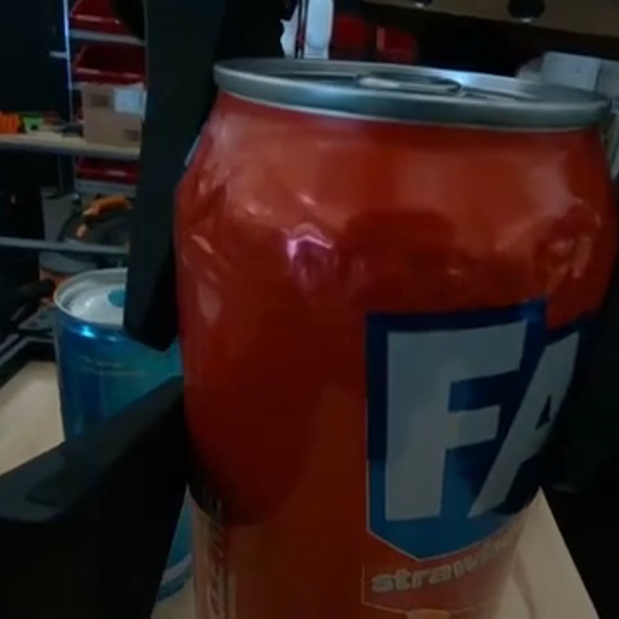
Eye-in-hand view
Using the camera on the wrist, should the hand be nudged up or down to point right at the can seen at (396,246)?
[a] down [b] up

b

